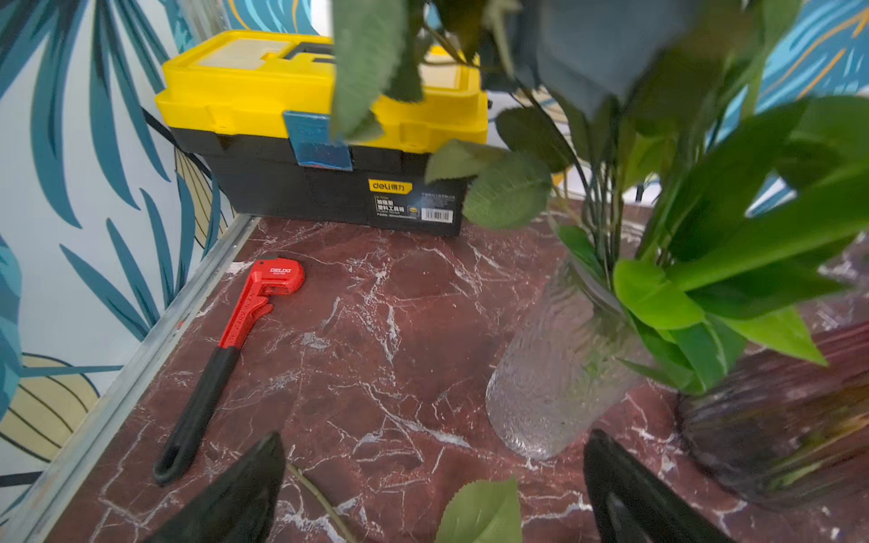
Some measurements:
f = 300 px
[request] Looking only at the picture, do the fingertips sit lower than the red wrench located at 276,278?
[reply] Yes.
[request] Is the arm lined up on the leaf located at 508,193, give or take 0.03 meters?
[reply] No.
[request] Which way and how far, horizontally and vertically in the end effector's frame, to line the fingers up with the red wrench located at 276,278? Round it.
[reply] 0.18 meters to the left; 0.08 meters down.
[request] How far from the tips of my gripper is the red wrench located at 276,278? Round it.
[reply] 0.32 meters.
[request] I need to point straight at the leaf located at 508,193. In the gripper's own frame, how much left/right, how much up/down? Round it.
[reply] 0.03 meters to the right; 0.06 meters up.
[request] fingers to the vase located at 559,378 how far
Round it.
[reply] 0.12 meters.
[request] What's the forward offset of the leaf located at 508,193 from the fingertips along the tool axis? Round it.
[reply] 0.07 meters.
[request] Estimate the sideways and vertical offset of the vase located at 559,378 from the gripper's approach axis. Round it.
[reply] 0.08 meters to the right; 0.05 meters down.
